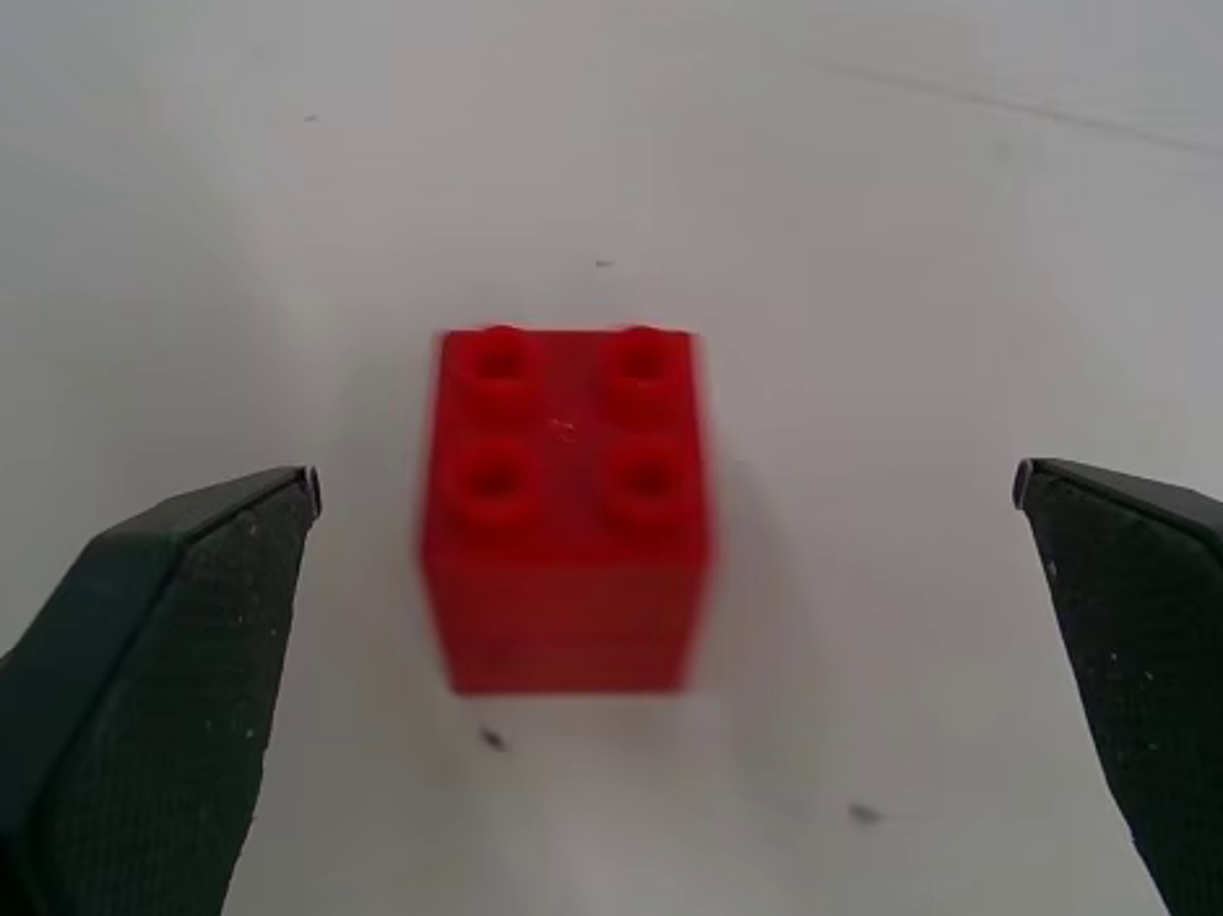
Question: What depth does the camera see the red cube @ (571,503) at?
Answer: about 4.5 inches

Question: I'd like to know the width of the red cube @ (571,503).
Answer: about 1.2 inches

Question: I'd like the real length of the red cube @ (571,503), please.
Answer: about 1.9 inches

